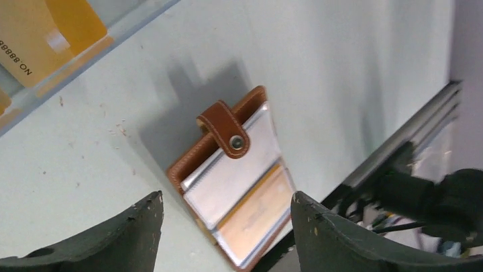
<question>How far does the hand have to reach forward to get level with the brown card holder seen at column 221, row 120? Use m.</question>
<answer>approximately 0.063 meters</answer>
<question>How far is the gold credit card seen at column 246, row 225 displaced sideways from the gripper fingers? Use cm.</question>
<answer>right by 1.7 centimeters</answer>
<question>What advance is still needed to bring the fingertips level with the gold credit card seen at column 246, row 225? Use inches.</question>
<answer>approximately 1.8 inches</answer>
